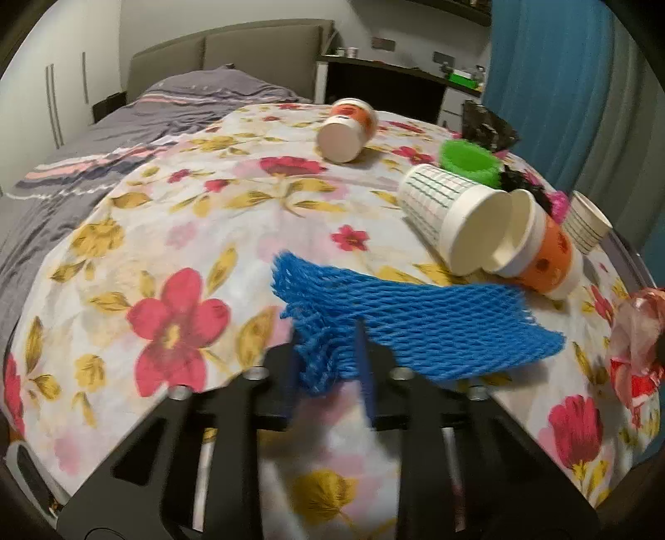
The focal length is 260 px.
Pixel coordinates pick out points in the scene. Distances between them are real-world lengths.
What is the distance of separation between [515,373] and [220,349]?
0.175 m

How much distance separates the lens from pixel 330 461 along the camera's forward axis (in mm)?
85

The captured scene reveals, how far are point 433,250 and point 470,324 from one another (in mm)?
76

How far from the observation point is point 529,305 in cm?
15.7

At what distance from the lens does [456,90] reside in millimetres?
1025

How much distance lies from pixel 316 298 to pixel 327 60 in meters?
1.435

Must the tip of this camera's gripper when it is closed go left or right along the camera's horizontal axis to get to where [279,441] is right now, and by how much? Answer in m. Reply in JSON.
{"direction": "left", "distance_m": 0.022}

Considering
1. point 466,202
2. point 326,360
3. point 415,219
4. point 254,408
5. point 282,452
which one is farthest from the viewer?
point 415,219

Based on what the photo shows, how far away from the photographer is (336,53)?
1312 mm

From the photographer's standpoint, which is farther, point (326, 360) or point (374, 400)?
point (326, 360)

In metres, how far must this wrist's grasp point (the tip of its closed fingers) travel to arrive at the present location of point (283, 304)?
0.031

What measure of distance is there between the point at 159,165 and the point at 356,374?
332mm

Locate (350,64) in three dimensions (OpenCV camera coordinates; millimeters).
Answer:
(127, -1222, 1188)

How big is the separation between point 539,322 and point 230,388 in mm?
213

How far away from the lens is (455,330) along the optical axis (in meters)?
0.128

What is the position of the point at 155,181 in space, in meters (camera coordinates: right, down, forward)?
(-0.201, -0.096, 0.230)

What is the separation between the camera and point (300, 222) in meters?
0.195

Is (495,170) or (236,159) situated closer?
(495,170)

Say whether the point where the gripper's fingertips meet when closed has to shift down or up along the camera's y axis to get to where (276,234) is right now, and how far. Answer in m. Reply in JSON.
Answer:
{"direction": "up", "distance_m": 0.057}

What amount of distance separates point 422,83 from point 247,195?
1.436 metres

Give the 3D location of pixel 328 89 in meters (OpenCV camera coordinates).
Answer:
(-0.002, -1.027, 1.229)

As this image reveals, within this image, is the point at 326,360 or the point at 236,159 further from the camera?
the point at 236,159

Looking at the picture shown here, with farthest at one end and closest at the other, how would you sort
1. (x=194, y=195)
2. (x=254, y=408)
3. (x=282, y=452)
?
1. (x=194, y=195)
2. (x=282, y=452)
3. (x=254, y=408)

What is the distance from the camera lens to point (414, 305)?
0.453 feet

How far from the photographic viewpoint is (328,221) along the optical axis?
20.0 centimetres

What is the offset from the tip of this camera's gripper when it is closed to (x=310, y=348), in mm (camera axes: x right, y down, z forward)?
(-8, 2, -22)

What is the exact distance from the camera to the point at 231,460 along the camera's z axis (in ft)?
0.139
